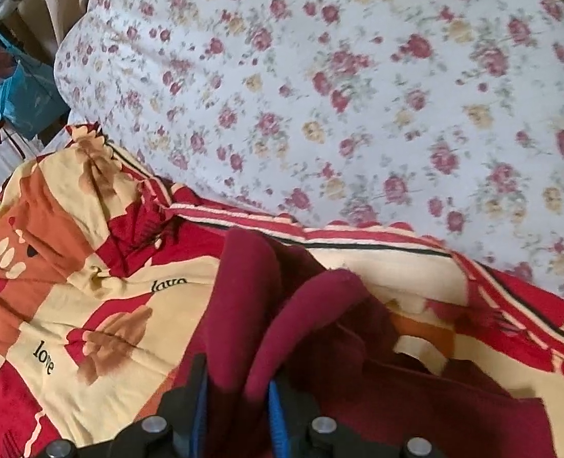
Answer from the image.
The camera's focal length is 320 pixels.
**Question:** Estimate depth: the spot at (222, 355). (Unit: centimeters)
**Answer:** The z-distance from the camera to the spot at (222, 355) is 9.5cm.

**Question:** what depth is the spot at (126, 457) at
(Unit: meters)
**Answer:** Relative to the camera, the spot at (126, 457) sits at a depth of 0.051m.

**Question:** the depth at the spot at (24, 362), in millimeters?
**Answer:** The distance from the camera to the spot at (24, 362) is 287mm.

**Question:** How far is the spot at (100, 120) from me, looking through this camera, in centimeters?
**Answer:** The distance between the lens and the spot at (100, 120) is 50.8cm.

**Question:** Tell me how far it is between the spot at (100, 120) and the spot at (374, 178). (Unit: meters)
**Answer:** The spot at (100, 120) and the spot at (374, 178) are 0.507m apart.

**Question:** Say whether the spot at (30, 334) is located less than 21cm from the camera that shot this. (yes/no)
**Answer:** no

